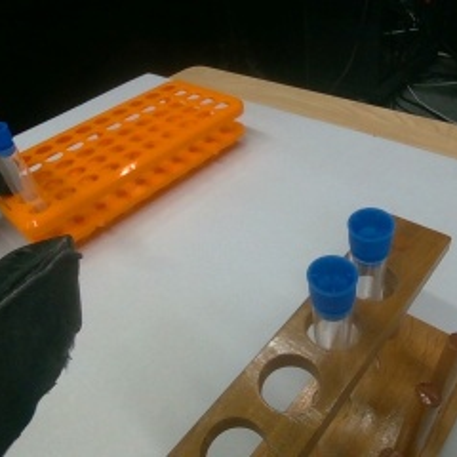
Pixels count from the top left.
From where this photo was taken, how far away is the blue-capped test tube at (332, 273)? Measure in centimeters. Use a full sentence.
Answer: The estimated depth of the blue-capped test tube at (332, 273) from the camera is 13.8 cm.
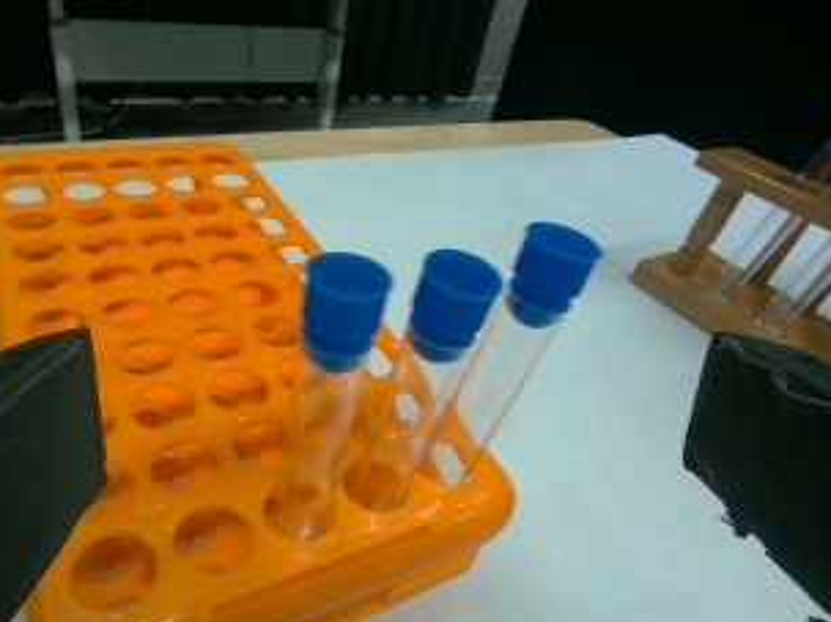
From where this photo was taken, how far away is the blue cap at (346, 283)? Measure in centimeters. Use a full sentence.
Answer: The estimated depth of the blue cap at (346, 283) from the camera is 11.2 cm.
